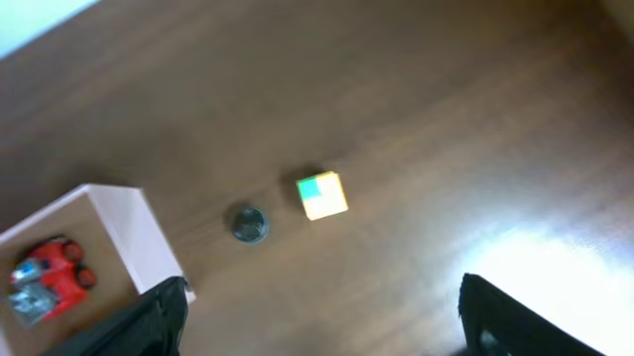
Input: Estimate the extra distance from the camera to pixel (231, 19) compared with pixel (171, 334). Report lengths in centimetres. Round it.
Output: 41
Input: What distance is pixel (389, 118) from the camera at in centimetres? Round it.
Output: 46
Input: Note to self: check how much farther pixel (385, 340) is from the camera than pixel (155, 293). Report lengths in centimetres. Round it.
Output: 36
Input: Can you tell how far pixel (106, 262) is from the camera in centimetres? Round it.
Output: 47
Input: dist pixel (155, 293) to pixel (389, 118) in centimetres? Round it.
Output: 43
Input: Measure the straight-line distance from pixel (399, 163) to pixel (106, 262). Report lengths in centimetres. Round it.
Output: 45
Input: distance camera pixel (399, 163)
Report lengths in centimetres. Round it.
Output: 46
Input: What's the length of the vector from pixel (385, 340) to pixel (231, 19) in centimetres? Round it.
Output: 52
